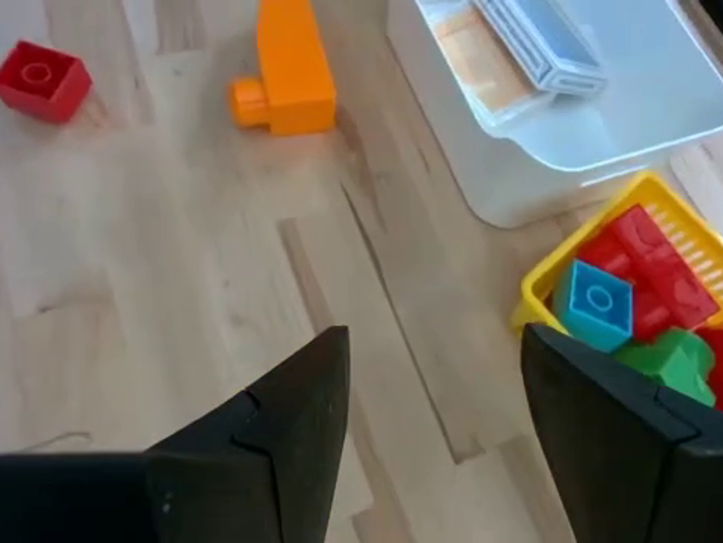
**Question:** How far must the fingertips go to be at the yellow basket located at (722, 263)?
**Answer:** The Euclidean distance from the gripper fingertips to the yellow basket located at (722, 263) is 8.8 in.

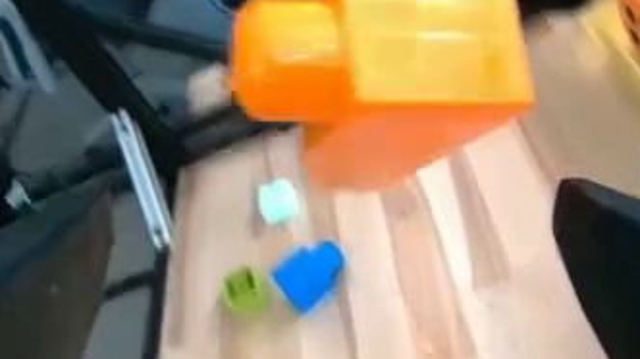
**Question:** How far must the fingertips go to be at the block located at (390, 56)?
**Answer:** The Euclidean distance from the gripper fingertips to the block located at (390, 56) is 1.2 in.

